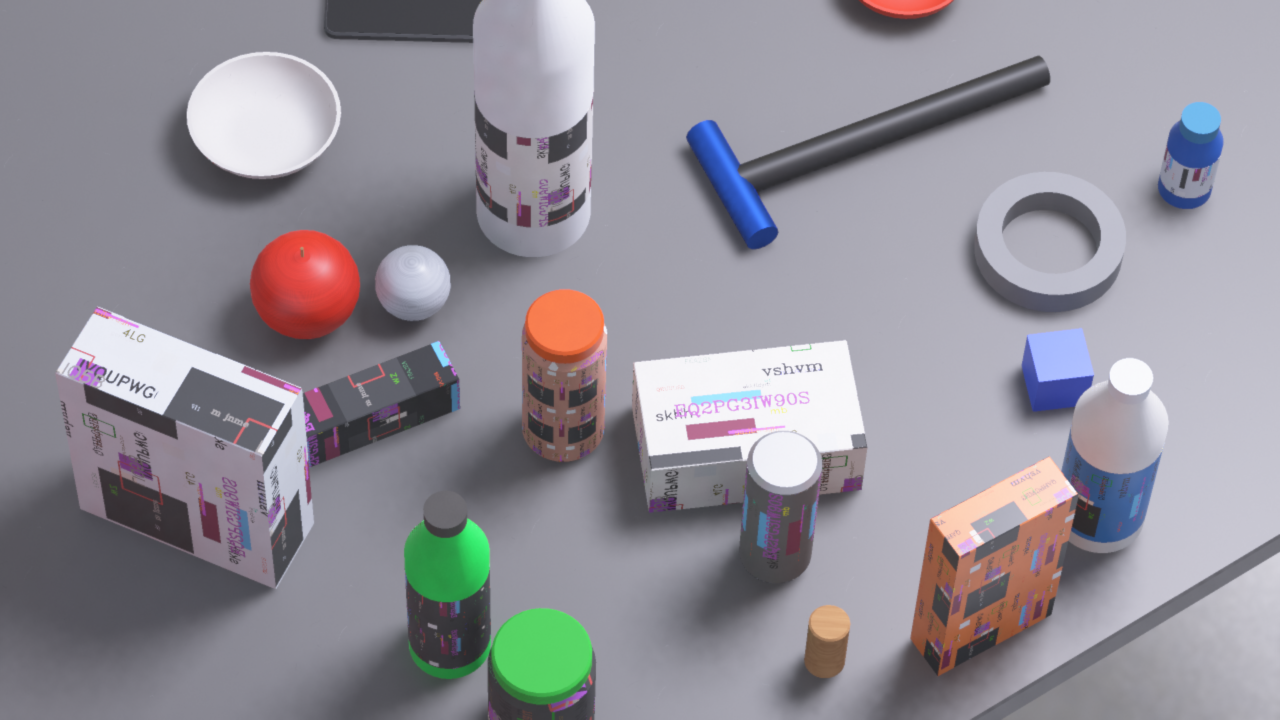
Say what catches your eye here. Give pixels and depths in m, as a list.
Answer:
- can (780,506): 2.806 m
- bowl (263,115): 3.114 m

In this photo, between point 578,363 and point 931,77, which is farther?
point 931,77

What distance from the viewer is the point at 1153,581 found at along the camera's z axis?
2.91 meters

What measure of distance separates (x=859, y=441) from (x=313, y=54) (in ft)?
1.88

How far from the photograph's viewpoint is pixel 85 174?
308.5 centimetres

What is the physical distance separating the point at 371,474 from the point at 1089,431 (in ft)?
1.75

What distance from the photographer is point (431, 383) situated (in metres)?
2.94

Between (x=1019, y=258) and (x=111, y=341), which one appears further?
(x=1019, y=258)

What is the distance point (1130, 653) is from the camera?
380.2cm

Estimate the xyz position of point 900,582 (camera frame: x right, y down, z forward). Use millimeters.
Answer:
(190, 162, 2905)

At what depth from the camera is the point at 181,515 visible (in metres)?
2.86

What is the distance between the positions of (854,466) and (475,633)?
31.4 cm

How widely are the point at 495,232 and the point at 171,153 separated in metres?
0.27

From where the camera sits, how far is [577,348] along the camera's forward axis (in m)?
2.83

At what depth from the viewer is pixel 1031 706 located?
376.9 centimetres

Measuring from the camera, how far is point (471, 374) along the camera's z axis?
299.4cm

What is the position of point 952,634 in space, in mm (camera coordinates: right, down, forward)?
(221, 194, 2818)
